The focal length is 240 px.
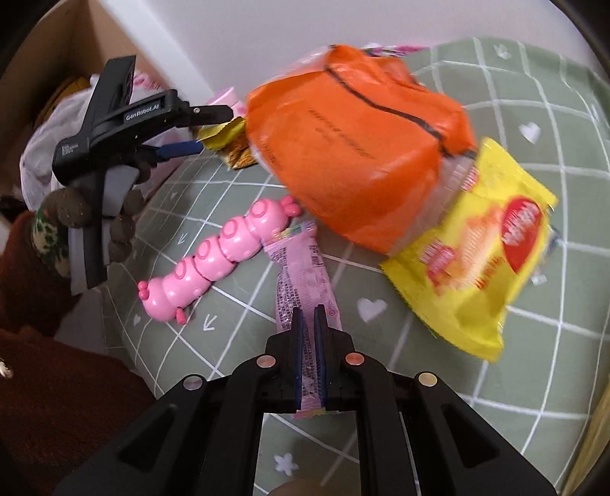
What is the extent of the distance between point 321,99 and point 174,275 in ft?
0.524

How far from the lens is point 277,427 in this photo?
0.103 metres

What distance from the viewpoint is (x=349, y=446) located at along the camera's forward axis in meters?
0.087

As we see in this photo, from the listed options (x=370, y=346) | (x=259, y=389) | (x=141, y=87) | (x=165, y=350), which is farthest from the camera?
(x=141, y=87)

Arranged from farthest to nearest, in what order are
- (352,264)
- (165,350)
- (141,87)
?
(141,87)
(165,350)
(352,264)

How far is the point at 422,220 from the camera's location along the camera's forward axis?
0.113 metres

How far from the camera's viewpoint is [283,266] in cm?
14.1

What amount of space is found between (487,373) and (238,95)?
0.482 m

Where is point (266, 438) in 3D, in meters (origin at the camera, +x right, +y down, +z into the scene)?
(-0.021, 0.101, 0.102)

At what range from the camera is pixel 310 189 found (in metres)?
0.121

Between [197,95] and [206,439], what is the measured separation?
1.547ft

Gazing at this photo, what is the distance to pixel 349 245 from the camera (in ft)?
0.457

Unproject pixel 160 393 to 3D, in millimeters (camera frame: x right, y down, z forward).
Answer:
(-117, 110, 142)

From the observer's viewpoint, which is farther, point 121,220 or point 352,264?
point 121,220

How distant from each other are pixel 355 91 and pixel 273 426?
196 mm

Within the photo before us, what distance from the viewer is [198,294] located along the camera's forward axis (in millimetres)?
164

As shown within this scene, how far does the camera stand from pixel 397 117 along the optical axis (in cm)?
10.3

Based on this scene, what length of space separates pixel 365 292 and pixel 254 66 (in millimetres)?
360

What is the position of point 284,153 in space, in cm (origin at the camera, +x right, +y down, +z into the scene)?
(-1.1, -5.8, 12.4)

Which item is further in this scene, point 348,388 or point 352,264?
point 352,264

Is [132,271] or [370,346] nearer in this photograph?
[370,346]

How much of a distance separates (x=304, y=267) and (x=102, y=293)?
0.321 metres

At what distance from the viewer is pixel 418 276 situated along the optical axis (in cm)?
10.8
